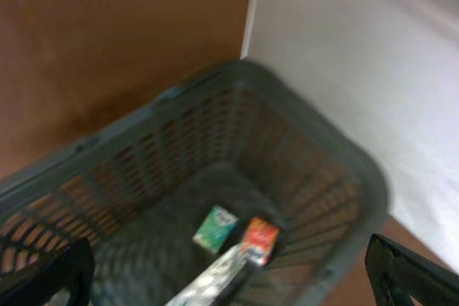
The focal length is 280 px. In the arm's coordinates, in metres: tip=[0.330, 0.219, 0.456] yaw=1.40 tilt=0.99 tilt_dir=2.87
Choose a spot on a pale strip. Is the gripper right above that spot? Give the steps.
Pale strip: pixel (206, 285)
Going straight down, the gripper lands at: (191, 300)
Error right in the image ≈ 0.020 m
Error up in the image ≈ 0.021 m
Image right, in the arm's axes = (cos(yaw), sin(yaw)) = (cos(1.40), sin(1.40)) = (0.170, 0.985)
Image up, in the arm's axes = (-sin(yaw), cos(yaw)) = (-0.985, 0.170)
Move = error right · image right + error up · image up = 0.020 · (0.170, 0.985) + 0.021 · (-0.985, 0.170) = (-0.017, 0.023) m
New position = tip + move = (0.330, 0.219) + (-0.017, 0.023) = (0.313, 0.242) m
Length of the move = √((-0.017)² + 0.023²) = 0.029 m
Lined up (within 0.02 m)? 0.029 ≥ 0.02, so no
